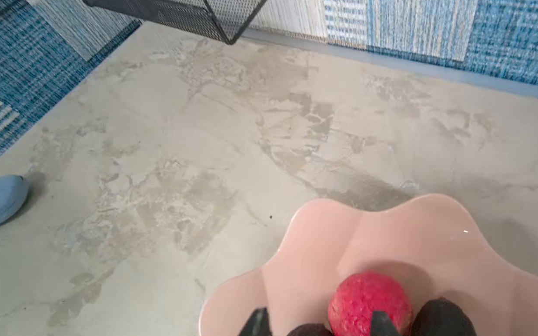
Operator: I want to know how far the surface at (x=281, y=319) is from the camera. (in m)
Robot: 0.227 m.
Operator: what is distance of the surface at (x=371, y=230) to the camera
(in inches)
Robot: 8.6 in.
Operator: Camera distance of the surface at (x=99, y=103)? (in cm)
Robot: 53.4 cm.
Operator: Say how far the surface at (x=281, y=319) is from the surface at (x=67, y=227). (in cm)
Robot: 31.3 cm.
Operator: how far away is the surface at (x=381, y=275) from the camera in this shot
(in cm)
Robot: 19.7 cm.
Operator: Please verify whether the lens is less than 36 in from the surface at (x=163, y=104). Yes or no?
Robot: Yes.
